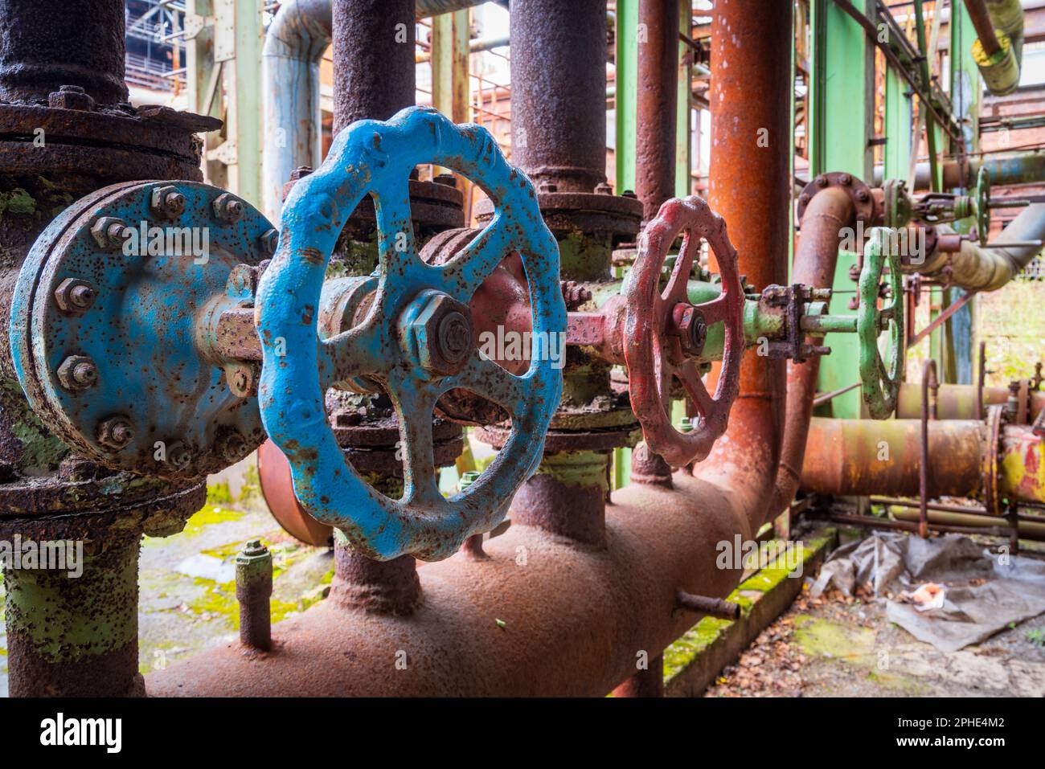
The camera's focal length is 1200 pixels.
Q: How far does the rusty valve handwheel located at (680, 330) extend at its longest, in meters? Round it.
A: About 0.3m.
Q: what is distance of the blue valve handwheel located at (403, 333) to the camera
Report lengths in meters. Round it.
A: About 1.0m.
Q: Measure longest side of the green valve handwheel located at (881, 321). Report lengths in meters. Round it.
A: About 0.3m.
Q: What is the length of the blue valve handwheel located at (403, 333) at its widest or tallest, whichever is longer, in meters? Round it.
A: About 0.4m.
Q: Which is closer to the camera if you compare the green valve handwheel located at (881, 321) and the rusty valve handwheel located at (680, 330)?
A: The rusty valve handwheel.
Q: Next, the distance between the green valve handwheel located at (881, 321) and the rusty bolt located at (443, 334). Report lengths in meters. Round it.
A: About 0.9m.
